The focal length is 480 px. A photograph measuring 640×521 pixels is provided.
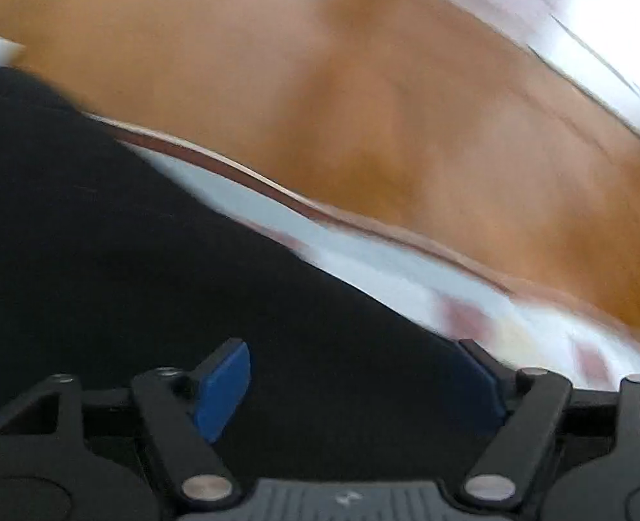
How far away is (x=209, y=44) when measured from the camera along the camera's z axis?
0.569 m

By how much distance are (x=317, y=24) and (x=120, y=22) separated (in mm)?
337

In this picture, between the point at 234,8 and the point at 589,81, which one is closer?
the point at 234,8

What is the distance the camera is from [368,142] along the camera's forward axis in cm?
58.2

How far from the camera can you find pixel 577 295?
0.606 metres

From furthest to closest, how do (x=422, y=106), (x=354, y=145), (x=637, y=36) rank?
(x=637, y=36) → (x=422, y=106) → (x=354, y=145)

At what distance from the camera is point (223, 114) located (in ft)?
1.630

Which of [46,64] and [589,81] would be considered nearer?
[46,64]

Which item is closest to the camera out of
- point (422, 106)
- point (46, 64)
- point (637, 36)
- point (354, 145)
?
point (46, 64)

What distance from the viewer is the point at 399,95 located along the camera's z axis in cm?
69.5

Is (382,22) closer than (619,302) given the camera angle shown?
No

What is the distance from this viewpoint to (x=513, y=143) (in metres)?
0.793

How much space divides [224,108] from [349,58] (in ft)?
0.941

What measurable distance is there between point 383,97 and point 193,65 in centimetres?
28.3

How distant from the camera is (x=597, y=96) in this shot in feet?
4.471

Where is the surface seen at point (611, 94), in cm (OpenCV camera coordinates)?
(98.1, -56.0, 134.1)

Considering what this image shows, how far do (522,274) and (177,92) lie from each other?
469mm

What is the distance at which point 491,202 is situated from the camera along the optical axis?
63.3 centimetres

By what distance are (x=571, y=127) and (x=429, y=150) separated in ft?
2.082

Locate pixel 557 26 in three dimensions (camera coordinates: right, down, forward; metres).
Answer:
(0.718, -0.714, 1.214)

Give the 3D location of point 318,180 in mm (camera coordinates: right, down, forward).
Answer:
(-2, -84, 502)

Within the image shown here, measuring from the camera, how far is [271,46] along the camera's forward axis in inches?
24.61

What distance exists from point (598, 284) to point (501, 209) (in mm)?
207
